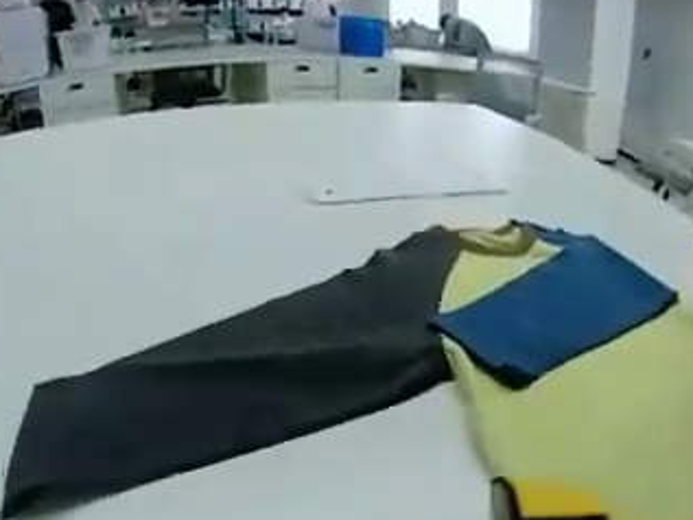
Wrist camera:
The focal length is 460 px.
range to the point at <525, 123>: 262.8 centimetres
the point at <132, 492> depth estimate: 19.8 centimetres
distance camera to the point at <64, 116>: 189.7 centimetres
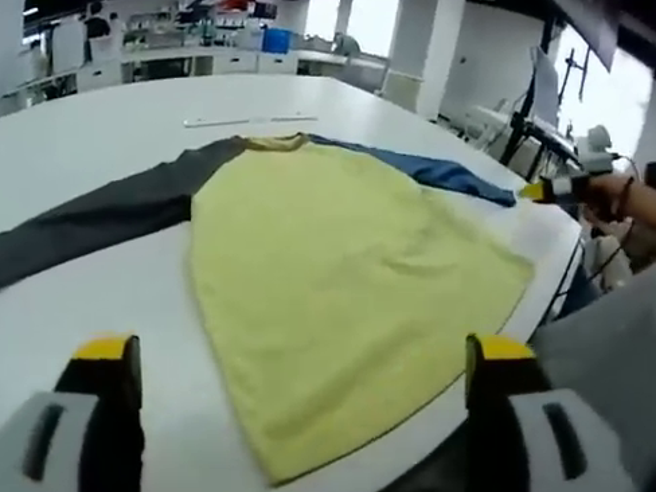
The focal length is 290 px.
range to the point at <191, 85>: 74.7 centimetres
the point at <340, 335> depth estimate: 20.0 centimetres
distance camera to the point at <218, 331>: 18.1 centimetres
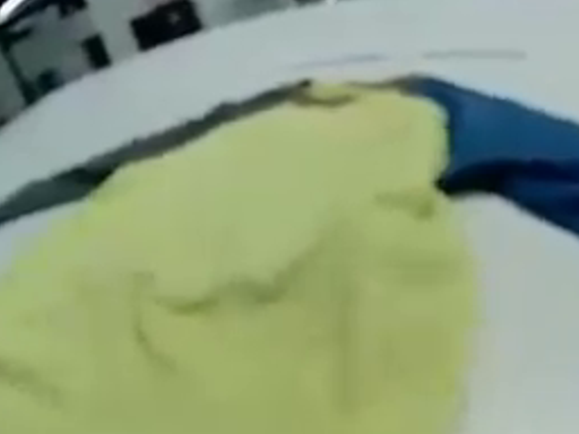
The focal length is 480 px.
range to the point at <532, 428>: 13.3 centimetres
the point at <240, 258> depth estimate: 23.9 centimetres
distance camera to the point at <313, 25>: 76.9 centimetres
